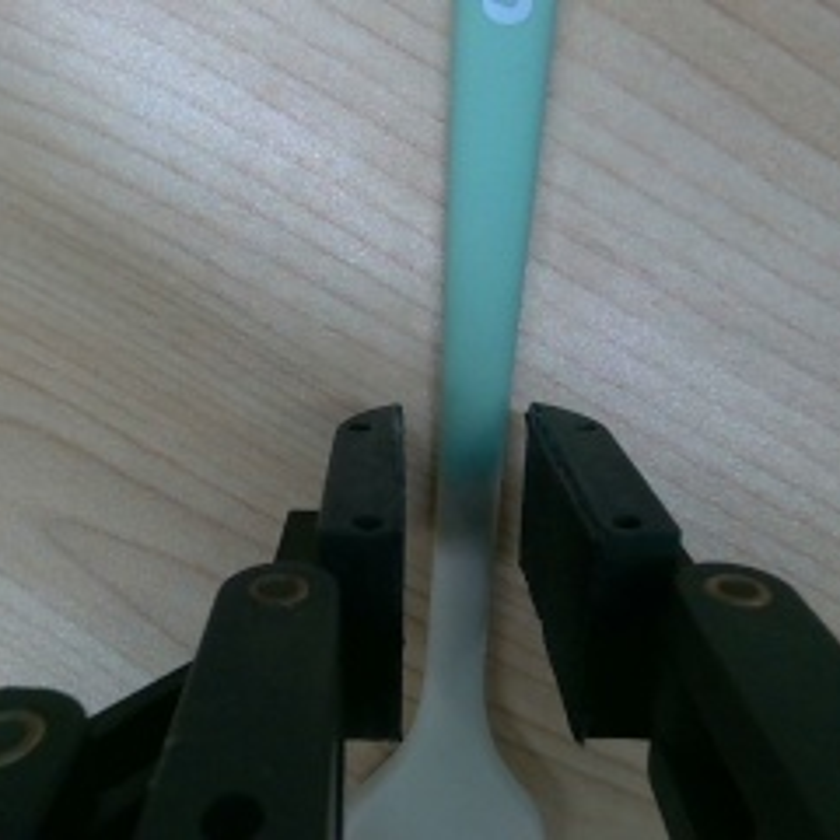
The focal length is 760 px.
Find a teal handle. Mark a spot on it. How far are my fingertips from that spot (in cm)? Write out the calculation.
Where the fingertips would meet: pixel (461, 463), depth ≈ 11.2 cm
Teal handle: pixel (502, 162), depth ≈ 11.0 cm
Ahead = object depth - fingertip depth = 11.0 - 11.2 = -0.2 cm
Right of the fingertips ≈ 0.6 cm
Down from the fingertips ≈ -4.4 cm
Total distance = √(ahead² + right² + down²) = √((-0.2)² + 0.6² + (-4.4)²) = 4.4 cm
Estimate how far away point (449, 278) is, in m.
0.114
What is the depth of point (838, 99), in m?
0.114
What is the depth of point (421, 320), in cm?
11.7
